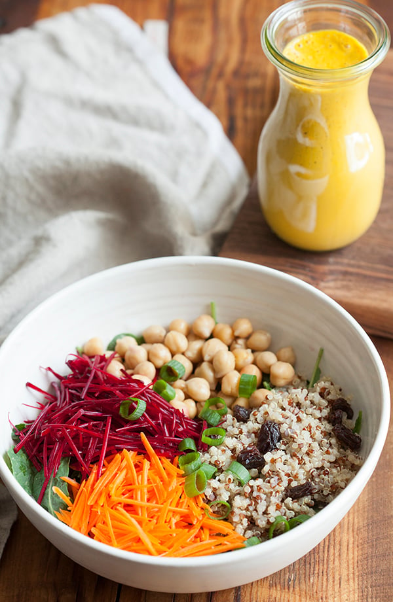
What is the distance between the camera and the cooked quinoa?
Answer: 17.4 inches
How much distance separates the camera from the shredded red beet?
Answer: 18.4 inches
Which one is closer to the lens, point (329,35) or the shredded carrot, in this image?
Answer: the shredded carrot
Depth of point (208,374) from the viewer?
Answer: 19.8 inches
Distance from the shredded carrot at (145,509) to point (208,374)?
Answer: 3.7 inches
How far is it from the shredded red beet at (99,419) over to point (167,395)?
Answer: 1.4 inches
